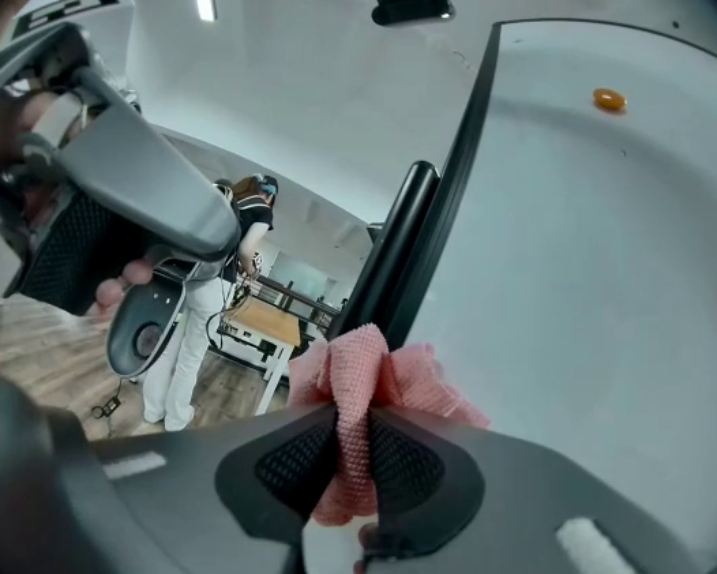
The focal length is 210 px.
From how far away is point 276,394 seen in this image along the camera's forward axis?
1.66 meters

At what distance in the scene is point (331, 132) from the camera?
7.869 ft

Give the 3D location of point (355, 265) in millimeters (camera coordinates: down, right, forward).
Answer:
(-797, -123, 7445)

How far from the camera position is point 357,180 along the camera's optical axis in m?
2.50

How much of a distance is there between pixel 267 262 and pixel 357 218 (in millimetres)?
6287

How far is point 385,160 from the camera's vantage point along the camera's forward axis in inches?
103.09

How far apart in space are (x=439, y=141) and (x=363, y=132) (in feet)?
3.46

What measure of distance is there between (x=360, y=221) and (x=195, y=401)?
243.7cm

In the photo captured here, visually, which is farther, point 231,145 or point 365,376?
point 231,145

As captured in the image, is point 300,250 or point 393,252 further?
point 300,250

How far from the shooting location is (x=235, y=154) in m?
1.98

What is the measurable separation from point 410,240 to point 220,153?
3026 millimetres

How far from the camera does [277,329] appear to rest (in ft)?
4.04

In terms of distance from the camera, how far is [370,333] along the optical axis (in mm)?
109

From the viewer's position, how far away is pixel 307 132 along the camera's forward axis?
2306mm

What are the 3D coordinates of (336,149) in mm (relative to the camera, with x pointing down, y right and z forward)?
(-1803, -285, 2422)
